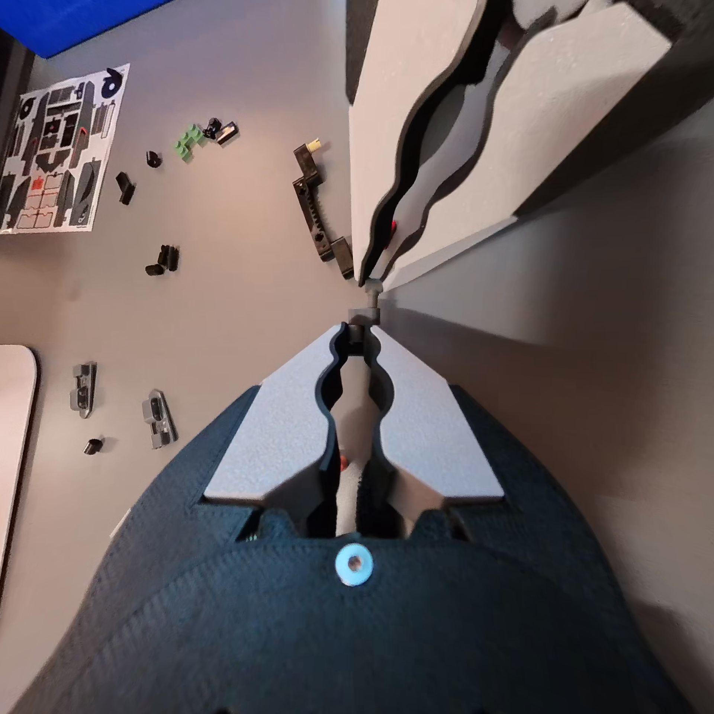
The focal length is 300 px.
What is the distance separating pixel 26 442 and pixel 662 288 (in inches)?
16.01

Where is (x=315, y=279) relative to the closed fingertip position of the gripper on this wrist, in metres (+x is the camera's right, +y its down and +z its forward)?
(-0.024, -0.029, 0.021)

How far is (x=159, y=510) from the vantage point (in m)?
0.061

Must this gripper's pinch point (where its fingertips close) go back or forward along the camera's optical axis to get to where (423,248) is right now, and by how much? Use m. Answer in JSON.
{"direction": "back", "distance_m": 0.042}

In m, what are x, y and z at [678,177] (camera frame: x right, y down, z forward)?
(0.134, -0.075, 0.124)

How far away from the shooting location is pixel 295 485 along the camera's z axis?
0.066 meters

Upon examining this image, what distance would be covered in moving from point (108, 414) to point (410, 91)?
254 millimetres

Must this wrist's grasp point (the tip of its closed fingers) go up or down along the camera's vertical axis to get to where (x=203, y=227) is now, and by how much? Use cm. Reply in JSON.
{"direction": "up", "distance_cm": 7.3}

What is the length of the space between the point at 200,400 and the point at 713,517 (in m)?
0.241

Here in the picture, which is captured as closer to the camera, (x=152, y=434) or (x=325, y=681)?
(x=325, y=681)

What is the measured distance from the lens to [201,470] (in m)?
0.068

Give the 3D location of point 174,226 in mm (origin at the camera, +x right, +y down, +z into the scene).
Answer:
(-130, -93, 214)

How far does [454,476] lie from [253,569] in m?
0.043

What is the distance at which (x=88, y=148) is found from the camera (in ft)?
0.844

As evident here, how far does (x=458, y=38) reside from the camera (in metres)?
0.072

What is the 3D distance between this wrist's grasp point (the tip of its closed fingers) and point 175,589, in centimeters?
12.0

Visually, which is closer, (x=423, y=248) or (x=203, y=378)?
(x=423, y=248)

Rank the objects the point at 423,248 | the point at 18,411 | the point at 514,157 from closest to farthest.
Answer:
1. the point at 514,157
2. the point at 423,248
3. the point at 18,411

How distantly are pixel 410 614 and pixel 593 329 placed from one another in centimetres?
13.4

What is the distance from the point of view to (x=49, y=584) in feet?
0.675

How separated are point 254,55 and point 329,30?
0.057m

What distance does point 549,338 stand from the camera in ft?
0.432

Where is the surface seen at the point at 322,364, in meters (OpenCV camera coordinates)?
(-0.012, 0.003, 0.104)

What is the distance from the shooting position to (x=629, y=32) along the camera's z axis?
2.41 inches

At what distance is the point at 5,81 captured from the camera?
0.319m

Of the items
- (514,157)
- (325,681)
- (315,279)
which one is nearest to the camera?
(325,681)

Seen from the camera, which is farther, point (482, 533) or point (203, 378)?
point (203, 378)
